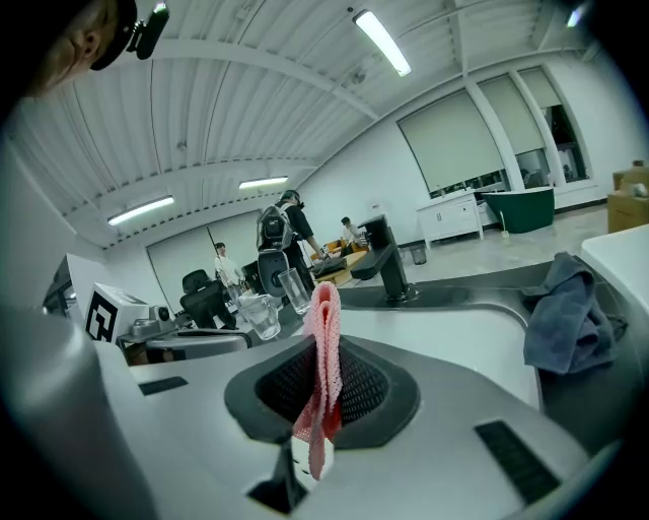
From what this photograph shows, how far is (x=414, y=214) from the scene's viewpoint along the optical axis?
2.91m

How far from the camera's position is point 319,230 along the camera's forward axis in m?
4.77

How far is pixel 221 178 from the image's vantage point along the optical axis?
2598 mm

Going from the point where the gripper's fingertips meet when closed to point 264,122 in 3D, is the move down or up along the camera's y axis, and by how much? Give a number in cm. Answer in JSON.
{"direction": "up", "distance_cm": 210.2}

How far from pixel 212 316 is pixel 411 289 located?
1.95m

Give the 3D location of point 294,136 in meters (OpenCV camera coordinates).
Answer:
(-0.582, -2.295, 2.394)

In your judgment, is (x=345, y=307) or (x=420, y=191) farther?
(x=420, y=191)

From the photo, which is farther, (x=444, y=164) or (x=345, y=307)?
(x=444, y=164)

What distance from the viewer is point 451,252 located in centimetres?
196.1

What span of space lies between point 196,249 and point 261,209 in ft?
7.32

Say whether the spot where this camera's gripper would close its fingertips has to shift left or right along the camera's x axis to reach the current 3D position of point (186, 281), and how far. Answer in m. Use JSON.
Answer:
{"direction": "left", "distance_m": 1.466}

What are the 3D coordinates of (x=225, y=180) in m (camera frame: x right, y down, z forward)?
(-2.151, -1.697, 2.742)

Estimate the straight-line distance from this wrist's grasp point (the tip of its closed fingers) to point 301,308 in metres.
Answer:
0.35

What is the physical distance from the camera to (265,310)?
0.36m

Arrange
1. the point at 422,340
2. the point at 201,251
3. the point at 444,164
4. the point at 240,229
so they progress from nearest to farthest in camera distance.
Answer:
the point at 422,340 < the point at 444,164 < the point at 201,251 < the point at 240,229

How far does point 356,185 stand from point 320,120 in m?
1.68

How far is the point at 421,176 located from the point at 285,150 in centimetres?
280.3

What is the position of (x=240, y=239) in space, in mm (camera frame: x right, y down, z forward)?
(-2484, -585, 4140)

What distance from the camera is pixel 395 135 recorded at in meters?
2.48

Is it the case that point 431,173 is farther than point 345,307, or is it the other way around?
point 431,173

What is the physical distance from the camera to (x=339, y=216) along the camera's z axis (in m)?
4.13

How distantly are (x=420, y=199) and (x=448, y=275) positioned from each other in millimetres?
1922

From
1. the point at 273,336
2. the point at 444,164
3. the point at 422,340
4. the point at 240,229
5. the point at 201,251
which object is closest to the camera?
the point at 422,340

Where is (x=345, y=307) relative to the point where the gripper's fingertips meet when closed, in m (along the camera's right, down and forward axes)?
(0.060, 0.076, 0.292)

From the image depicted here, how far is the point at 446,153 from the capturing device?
2.07 meters

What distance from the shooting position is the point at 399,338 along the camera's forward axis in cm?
22.3

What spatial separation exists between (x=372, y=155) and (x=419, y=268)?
261.3 cm
